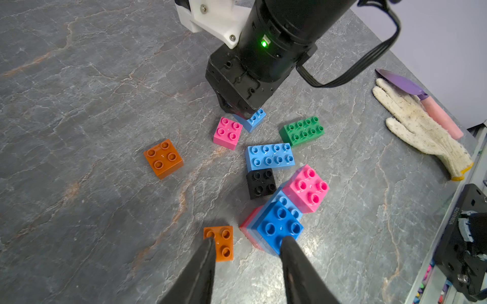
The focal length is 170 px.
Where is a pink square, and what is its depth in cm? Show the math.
Position in the image: (225, 137)
Edges: (222, 146), (232, 121)
Apparent size = √((232 - 222)² + (146 - 121)²) = 27 px
Actual size ≈ 3.5 cm
Depth = focal length × actual size / apparent size = 170 × 3.5 / 27 = 22.0 cm
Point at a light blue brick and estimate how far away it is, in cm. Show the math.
Position in the image: (273, 155)
Edges: (245, 159), (292, 155)
Apparent size = √((292 - 245)² + (159 - 155)²) = 47 px
Actual size ≈ 6.5 cm
Depth = focal length × actual size / apparent size = 170 × 6.5 / 47 = 23.5 cm
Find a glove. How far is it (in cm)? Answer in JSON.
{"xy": [416, 129], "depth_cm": 35.0}
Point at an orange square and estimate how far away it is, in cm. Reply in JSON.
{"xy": [222, 232], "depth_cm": 18.3}
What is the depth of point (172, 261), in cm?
18.4
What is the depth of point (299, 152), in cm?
27.1
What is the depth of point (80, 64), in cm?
23.5
